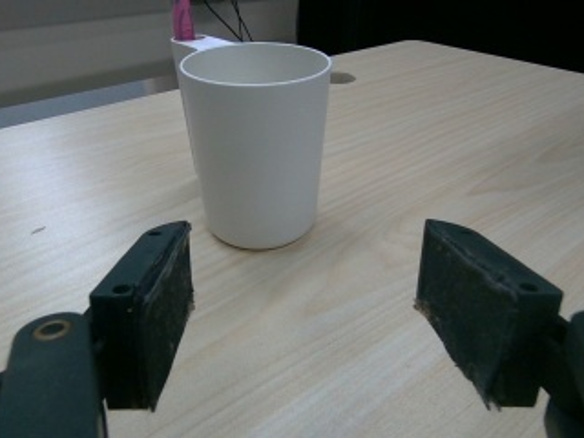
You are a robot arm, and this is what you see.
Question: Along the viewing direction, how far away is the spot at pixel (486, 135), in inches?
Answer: Its depth is about 14.1 inches.

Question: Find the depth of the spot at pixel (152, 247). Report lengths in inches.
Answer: Somewhere near 3.3 inches.

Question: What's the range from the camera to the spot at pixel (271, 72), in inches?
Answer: The depth is 9.1 inches.

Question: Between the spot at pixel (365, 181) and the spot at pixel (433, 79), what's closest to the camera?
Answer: The spot at pixel (365, 181) is nearer the lens.

